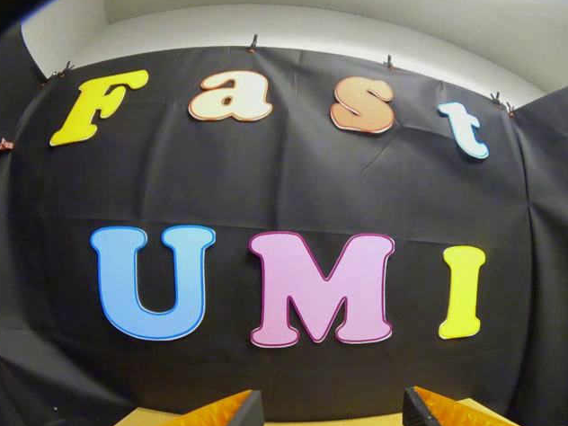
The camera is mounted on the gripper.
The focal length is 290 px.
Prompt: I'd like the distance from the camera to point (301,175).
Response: 75.0 centimetres

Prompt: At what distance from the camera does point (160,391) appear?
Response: 61.8 centimetres

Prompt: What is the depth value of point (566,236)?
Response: 64.2 centimetres

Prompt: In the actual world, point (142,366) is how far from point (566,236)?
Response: 142.6 centimetres

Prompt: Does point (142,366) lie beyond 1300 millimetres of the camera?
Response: no

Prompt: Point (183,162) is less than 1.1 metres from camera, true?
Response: yes

